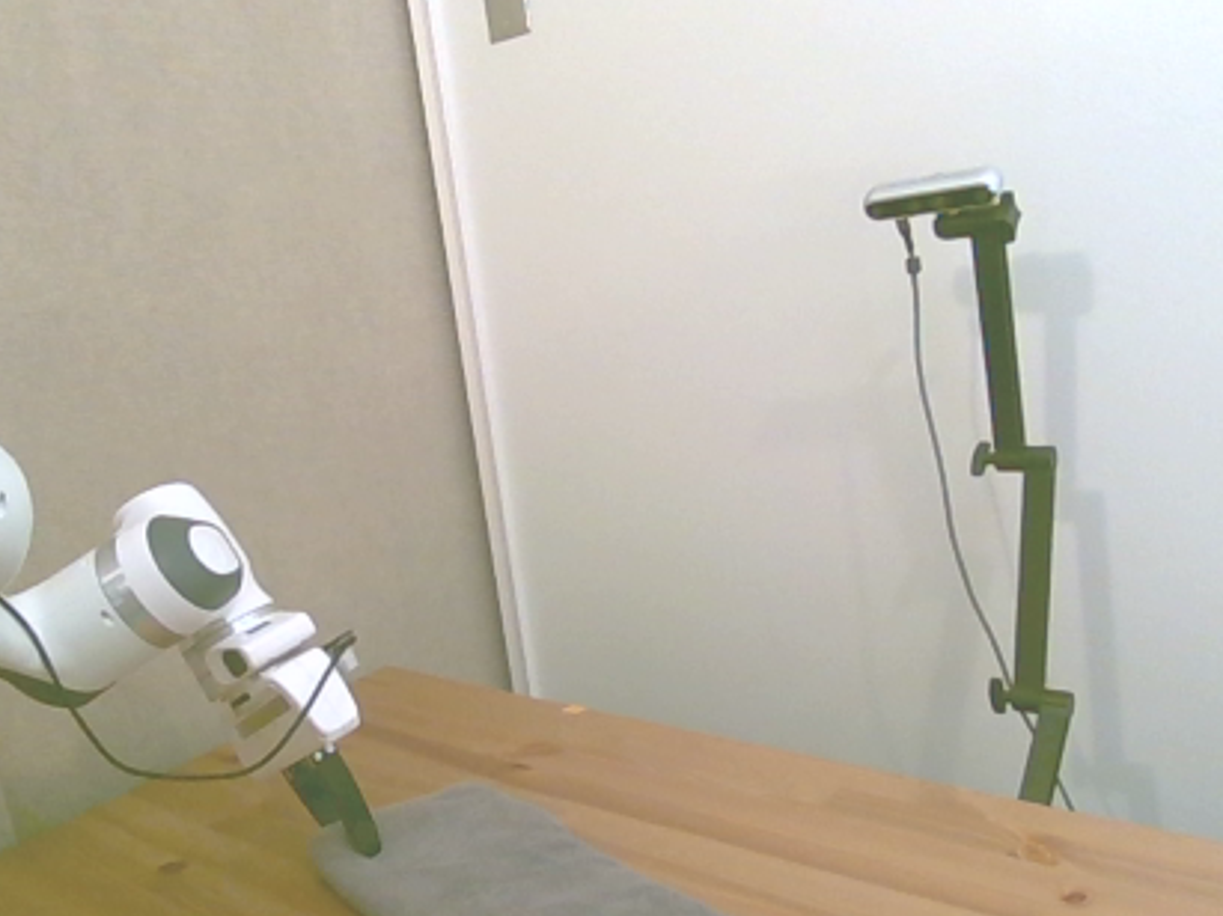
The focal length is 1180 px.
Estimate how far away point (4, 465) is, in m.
0.690
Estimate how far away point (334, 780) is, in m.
0.959
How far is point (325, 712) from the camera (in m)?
0.912
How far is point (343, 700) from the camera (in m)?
0.922
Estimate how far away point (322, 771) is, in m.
0.957
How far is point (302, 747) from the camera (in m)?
0.949
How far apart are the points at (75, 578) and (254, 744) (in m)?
0.228
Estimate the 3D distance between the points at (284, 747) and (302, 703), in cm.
8.8
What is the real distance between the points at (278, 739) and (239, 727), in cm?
7.8
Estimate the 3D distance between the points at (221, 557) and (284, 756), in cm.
18.4
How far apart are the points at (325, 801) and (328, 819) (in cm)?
1.5
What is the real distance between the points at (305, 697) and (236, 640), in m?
0.086
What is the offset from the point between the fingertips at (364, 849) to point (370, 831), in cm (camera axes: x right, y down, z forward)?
0.9, -2.1, -2.4
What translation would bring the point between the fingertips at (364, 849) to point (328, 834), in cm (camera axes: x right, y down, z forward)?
-3.2, -1.0, 1.2
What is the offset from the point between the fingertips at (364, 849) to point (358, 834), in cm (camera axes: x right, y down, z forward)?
0.0, -2.0, -3.1
